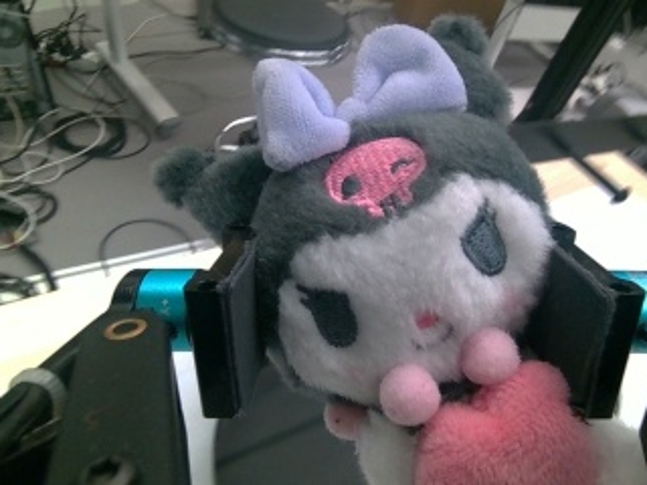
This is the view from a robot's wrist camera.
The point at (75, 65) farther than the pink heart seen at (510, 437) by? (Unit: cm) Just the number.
146.8
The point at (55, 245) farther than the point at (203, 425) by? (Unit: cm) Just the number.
82.4
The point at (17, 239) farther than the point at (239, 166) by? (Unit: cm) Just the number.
96.7
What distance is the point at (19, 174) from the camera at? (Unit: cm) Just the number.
119.6
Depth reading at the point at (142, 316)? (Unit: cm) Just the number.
7.6
